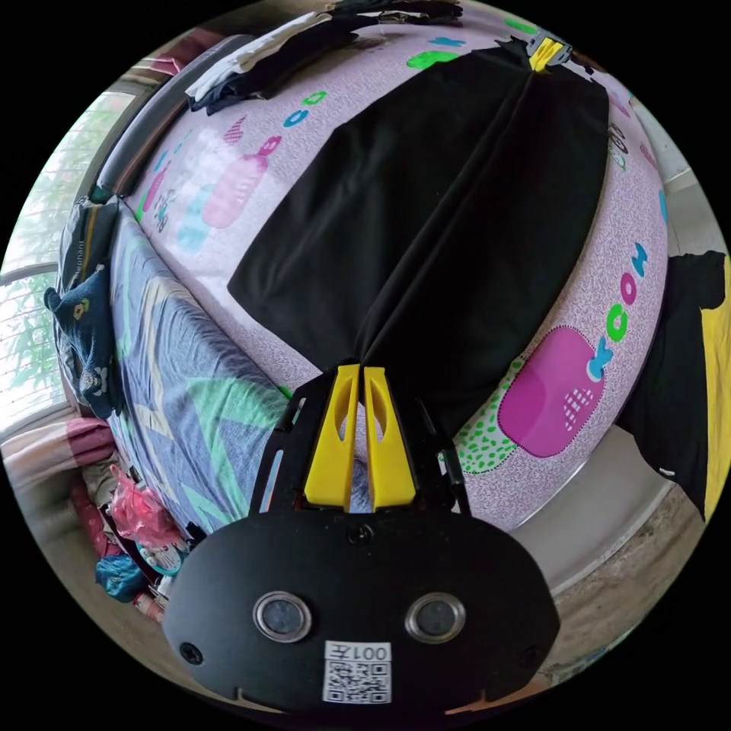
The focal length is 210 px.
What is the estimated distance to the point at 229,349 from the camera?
0.27 m

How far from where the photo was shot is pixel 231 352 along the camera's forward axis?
0.890 feet

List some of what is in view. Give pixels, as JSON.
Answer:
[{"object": "blue patterned quilt", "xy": [183, 381]}, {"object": "bed", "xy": [251, 145]}, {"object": "black vest dress", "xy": [426, 221]}]
